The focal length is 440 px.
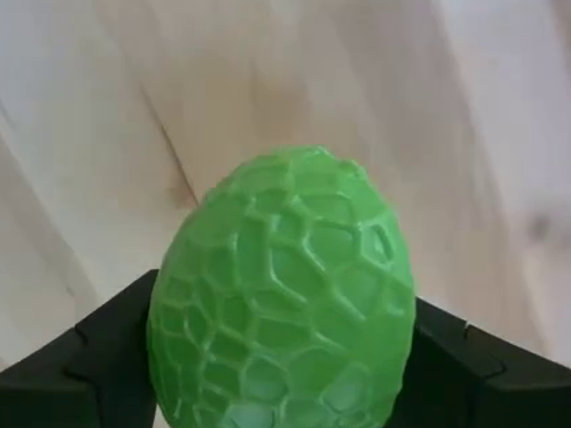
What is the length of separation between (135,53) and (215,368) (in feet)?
0.327

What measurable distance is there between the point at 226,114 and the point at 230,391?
91 mm

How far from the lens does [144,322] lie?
0.075 m

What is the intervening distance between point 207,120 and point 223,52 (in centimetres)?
2.1

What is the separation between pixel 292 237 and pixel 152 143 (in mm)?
86

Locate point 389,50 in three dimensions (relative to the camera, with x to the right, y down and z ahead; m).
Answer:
(0.030, -0.049, 0.137)

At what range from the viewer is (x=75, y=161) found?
13.6cm

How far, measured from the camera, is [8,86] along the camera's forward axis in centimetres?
12.4

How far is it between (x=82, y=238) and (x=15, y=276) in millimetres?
29

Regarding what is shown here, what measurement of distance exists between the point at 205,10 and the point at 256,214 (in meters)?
0.084

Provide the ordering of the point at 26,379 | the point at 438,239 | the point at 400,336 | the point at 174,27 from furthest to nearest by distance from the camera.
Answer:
the point at 438,239
the point at 174,27
the point at 400,336
the point at 26,379

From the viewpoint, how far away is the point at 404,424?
83 millimetres

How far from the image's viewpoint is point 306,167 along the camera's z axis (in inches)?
3.01

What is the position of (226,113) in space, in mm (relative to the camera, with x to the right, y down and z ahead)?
(-19, -32, 138)

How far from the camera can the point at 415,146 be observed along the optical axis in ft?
0.485

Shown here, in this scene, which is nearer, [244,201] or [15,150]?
[244,201]

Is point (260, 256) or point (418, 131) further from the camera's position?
point (418, 131)

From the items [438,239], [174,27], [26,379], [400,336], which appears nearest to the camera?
[26,379]

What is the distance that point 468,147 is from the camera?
15.0 cm

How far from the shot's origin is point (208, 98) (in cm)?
13.5

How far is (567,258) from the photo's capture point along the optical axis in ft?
0.555

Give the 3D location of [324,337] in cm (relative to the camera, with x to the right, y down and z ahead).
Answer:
(0.6, 1.9, 6.8)
